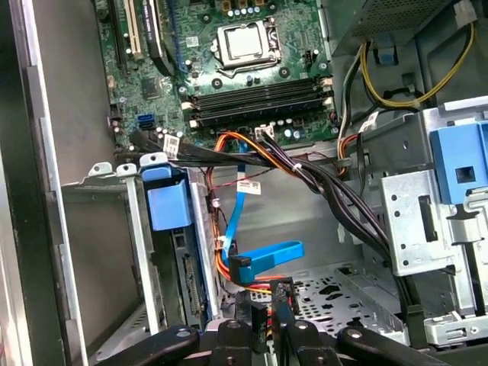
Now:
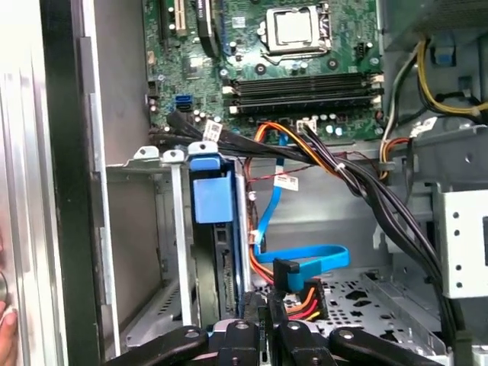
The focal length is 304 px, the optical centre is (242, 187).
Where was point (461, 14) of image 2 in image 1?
[390, 18]
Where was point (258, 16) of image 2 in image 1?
[211, 34]
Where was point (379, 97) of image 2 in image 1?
[329, 98]
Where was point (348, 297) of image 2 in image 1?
[321, 293]
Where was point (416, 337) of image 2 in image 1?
[380, 320]
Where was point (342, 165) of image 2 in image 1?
[299, 165]
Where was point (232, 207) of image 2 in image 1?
[188, 213]
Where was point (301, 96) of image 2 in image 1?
[257, 105]
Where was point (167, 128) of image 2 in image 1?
[132, 147]
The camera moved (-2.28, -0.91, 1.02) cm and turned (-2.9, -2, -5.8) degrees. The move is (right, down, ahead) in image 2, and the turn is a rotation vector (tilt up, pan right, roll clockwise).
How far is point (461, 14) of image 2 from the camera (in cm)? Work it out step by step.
In image 1: (390, 18)
Lens distortion: small
Corrected for the turn = (390, 18) rotated by (2.9, 2, 5.8) degrees = (426, 11)
Shift in x = 426 - 461 = -35 px
Pixels from centre = 426 - 242 = 184 px
Depth = (focal length * move right - pixels from centre * move ahead) / shift = (304 * (-2.28) - 184 * 1.02) / (-35) = (-693.12 - 187.68) / (-35) = -880.8 / (-35) = 25.2 cm
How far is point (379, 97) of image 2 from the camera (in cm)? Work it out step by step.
In image 1: (329, 98)
Lens distortion: small
Corrected for the turn = (329, 98) rotated by (2.9, 2, 5.8) degrees = (352, 90)
Shift in x = 352 - 379 = -27 px
Pixels from centre = 352 - 242 = 110 px
Depth = (focal length * move right - pixels from centre * move ahead) / shift = (304 * (-2.28) - 110 * 1.02) / (-27) = (-693.12 - 112.2) / (-27) = -805.32 / (-27) = 29.8 cm
